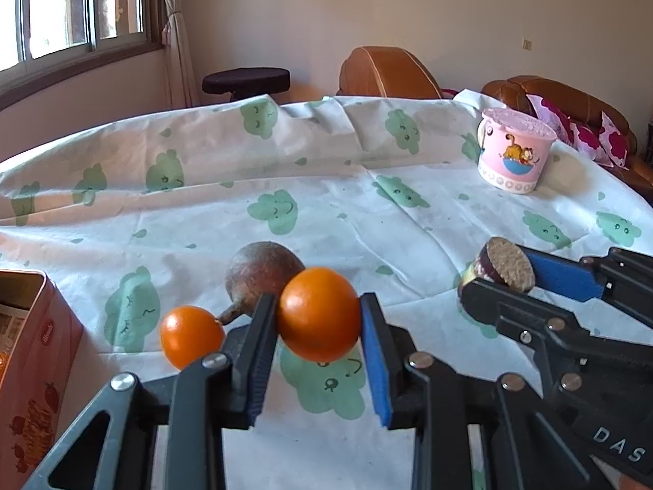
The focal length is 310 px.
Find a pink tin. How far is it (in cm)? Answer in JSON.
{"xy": [516, 143], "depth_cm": 29.0}
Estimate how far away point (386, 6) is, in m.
1.862
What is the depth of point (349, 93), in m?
1.728
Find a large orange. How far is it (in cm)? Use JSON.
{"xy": [319, 306], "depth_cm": 10.6}
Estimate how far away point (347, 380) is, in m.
0.148
